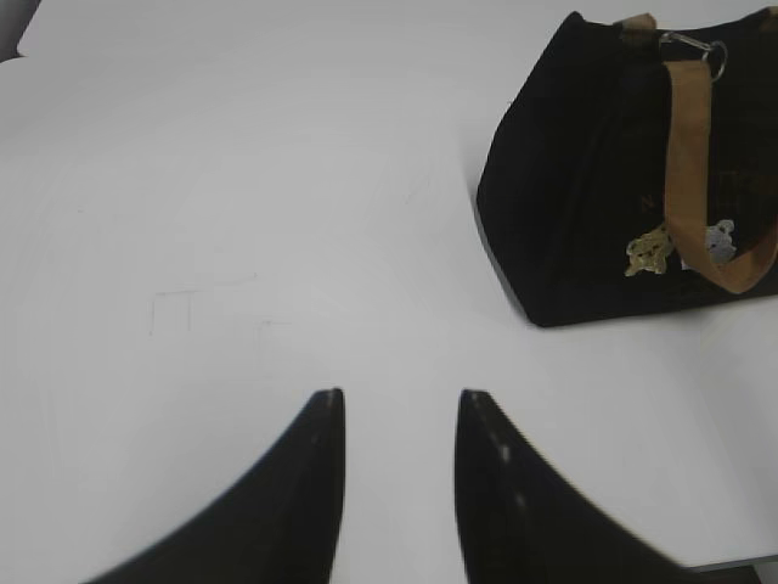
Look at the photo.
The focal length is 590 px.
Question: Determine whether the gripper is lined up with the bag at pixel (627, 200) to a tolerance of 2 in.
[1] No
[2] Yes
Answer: 1

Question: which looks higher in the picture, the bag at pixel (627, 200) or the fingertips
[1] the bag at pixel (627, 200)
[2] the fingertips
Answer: 1

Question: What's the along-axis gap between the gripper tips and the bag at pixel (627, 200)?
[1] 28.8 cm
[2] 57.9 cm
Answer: 1

